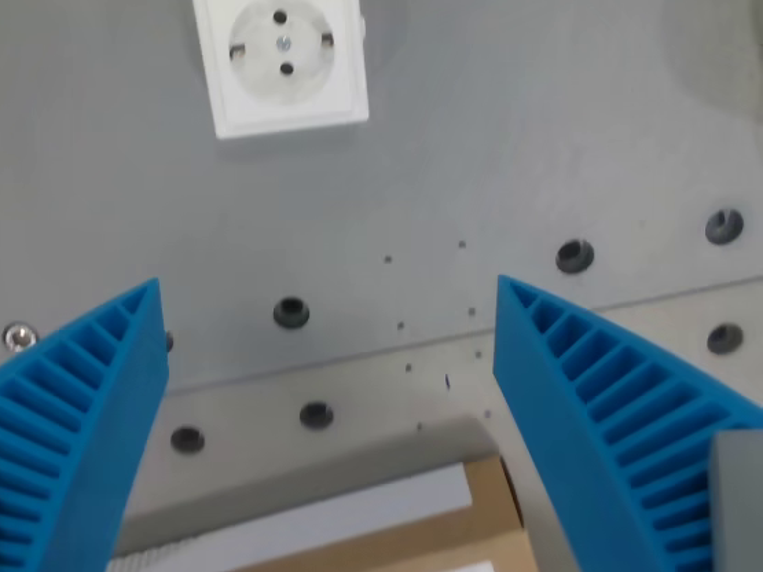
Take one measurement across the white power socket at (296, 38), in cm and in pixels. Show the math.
Physical size ≈ 6.1 cm
Edge pixels: (202, 50), (363, 31)
Apparent size = sqrt((363 - 202)^2 + (50 - 31)^2) = 162 px
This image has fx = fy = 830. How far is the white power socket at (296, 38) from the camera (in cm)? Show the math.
Depth = focal length * physical size / apparent size = 830 * 6.1 / 162 = 31.3 cm
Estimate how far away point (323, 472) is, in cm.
45.4
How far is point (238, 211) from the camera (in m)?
0.390
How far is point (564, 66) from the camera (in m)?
0.365
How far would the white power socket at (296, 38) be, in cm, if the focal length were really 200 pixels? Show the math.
Depth = focal length * physical size / apparent size = 200 * 6.1 / 162 = 7.5 cm
